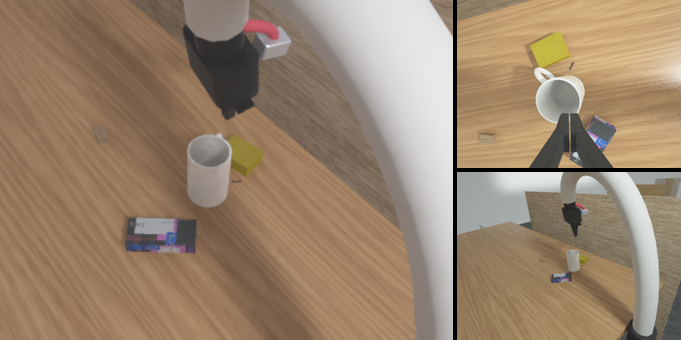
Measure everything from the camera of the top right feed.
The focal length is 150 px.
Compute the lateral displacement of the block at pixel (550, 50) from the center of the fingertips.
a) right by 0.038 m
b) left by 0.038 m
b
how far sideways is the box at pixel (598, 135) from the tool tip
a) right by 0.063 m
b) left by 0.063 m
a
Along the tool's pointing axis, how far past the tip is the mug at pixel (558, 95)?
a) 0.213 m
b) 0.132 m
a
